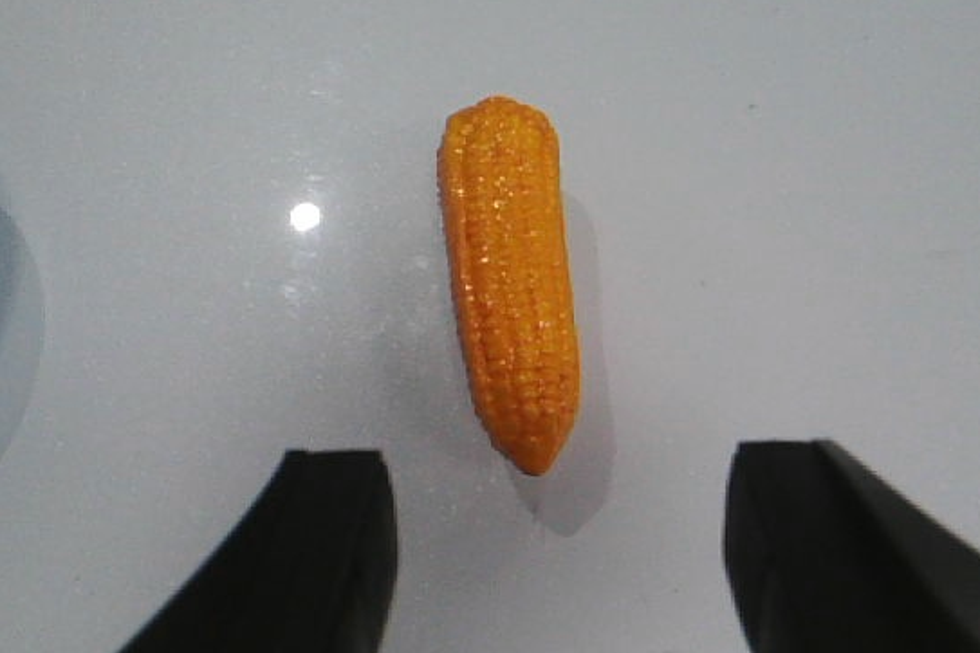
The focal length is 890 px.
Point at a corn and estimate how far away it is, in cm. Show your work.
Position in the image: (499, 166)
Opposite edges: (492, 98), (529, 473)
Size in pixels = √((529 - 492)² + (473 - 98)²) = 377 px
Real size ≈ 13.4 cm
Depth = focal length × real size / size in pixels = 890 × 13.4 / 377 = 31.6 cm
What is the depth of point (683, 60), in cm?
38.1
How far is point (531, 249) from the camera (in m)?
0.299
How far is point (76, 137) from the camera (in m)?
0.367
